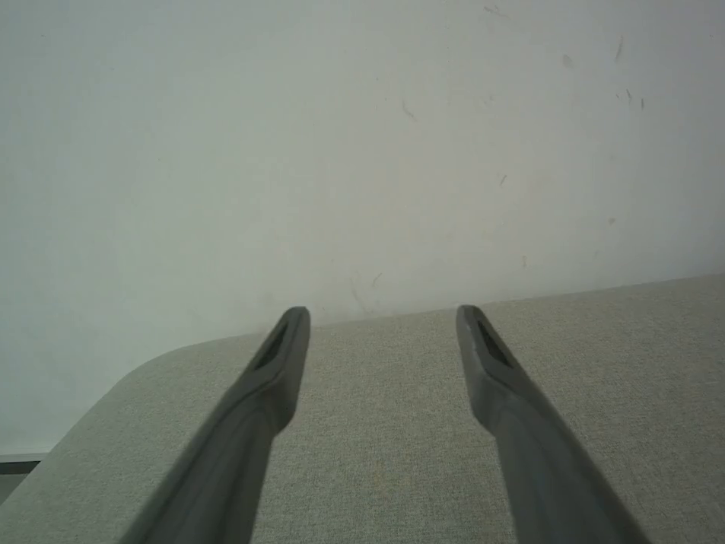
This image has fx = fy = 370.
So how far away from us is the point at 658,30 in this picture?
Roughly 0.404 meters
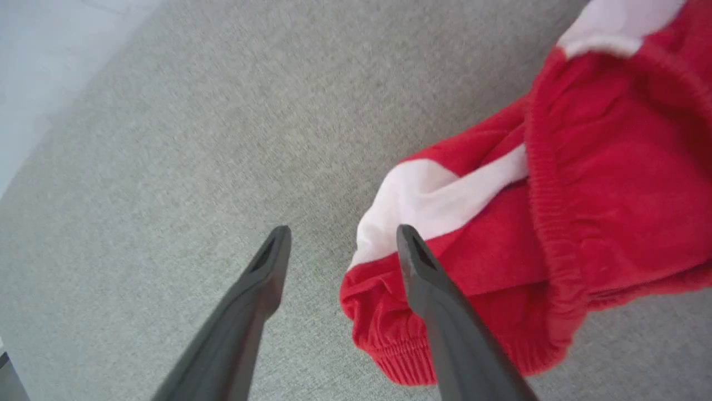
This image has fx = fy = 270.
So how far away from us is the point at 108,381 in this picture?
Roughly 0.189 meters
